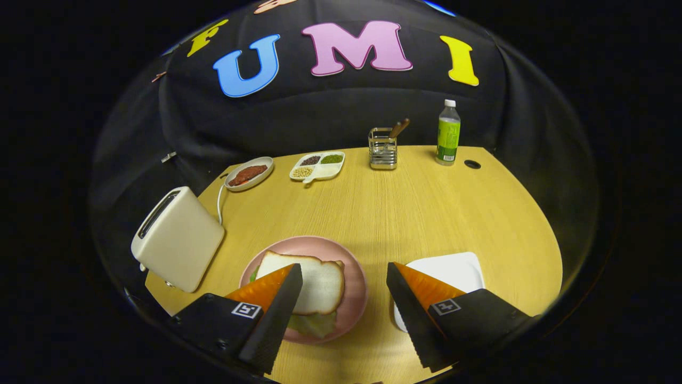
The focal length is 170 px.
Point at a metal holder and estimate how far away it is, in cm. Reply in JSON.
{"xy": [382, 144], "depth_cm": 41.5}
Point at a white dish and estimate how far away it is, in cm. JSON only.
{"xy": [264, 160], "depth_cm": 62.2}
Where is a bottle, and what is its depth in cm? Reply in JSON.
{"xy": [448, 118], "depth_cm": 33.7}
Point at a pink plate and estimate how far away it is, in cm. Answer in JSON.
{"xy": [306, 246], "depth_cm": 28.0}
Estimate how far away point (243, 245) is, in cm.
31.7
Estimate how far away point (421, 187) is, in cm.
36.5
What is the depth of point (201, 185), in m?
0.811
